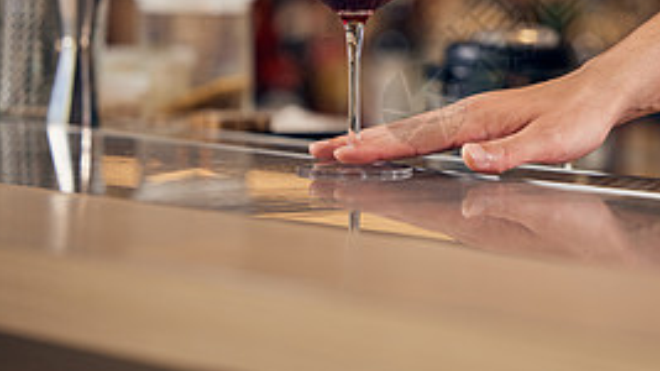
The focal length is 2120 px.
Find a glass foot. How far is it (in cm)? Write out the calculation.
Position in the image: (357, 171)
Endpoints: (297, 171), (411, 171)
Apparent size = 411 - 297 = 114 px
Actual size ≈ 7.1 cm
Distance from the camera = focal length * actual size / apparent size = 2120 * 7.1 / 114 = 132.0 cm
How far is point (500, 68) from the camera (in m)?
1.584
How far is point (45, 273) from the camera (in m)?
1.130
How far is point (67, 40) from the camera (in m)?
1.588
